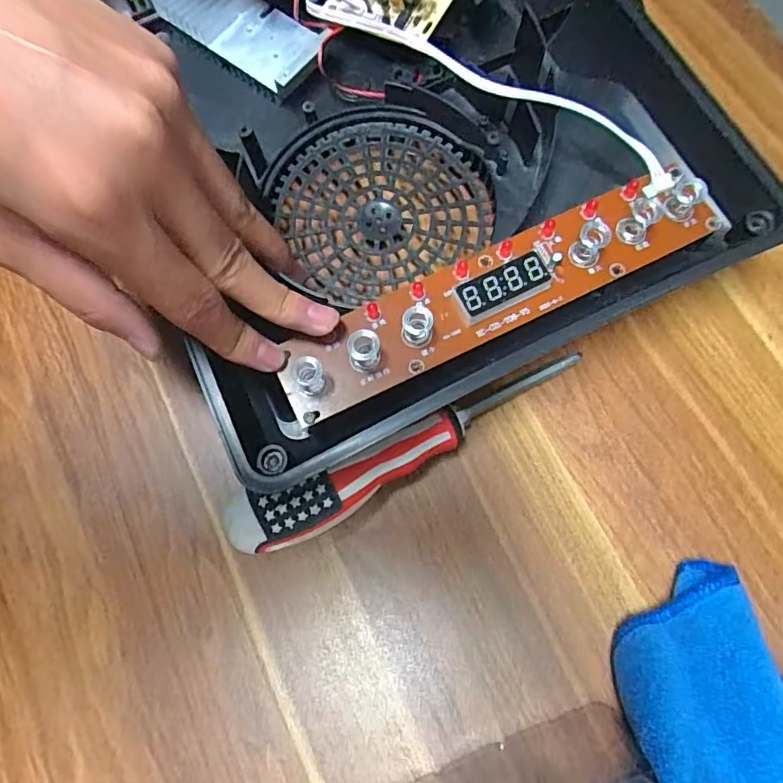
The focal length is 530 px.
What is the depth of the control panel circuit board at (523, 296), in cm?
22.7
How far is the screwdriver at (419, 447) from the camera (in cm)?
24.4
